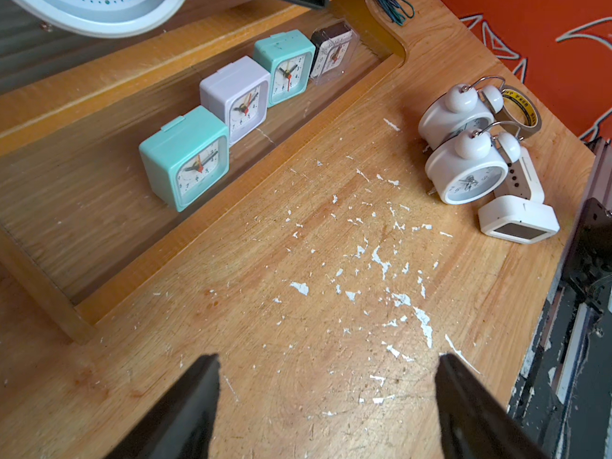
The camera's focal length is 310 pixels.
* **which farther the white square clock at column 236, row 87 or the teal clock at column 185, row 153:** white square clock
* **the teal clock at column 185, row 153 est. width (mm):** 74
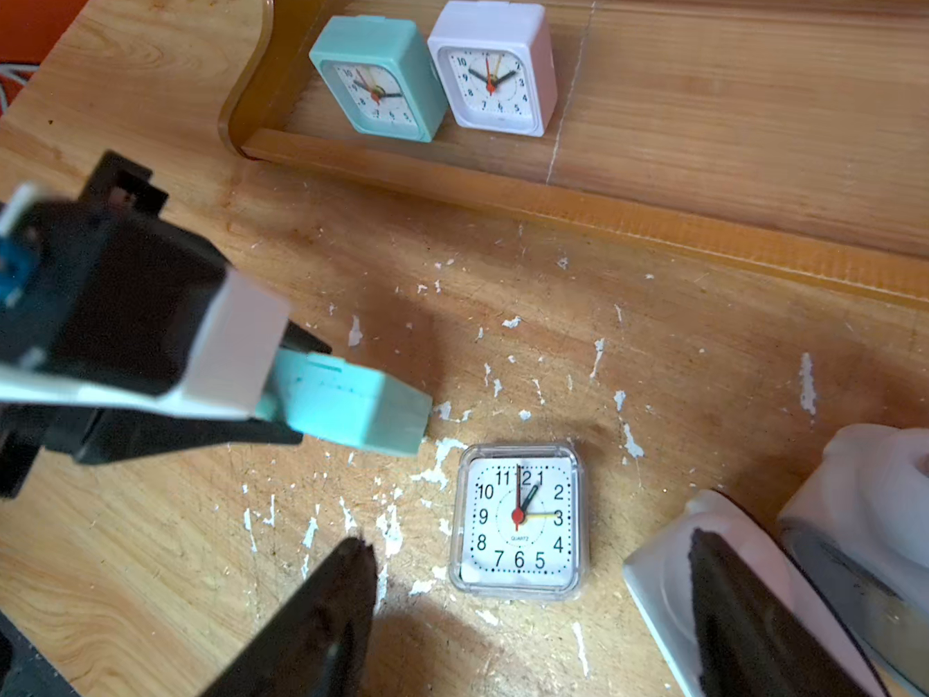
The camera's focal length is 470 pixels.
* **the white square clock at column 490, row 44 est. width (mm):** 66
